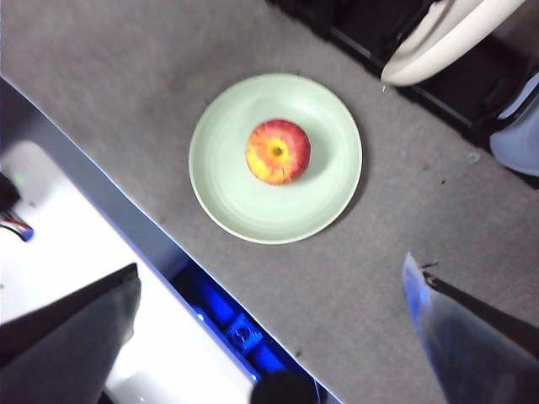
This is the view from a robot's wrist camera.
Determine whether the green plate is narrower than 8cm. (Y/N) N
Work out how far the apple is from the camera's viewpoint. 39.2cm
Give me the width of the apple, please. 6.5cm
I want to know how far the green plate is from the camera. 43.8cm
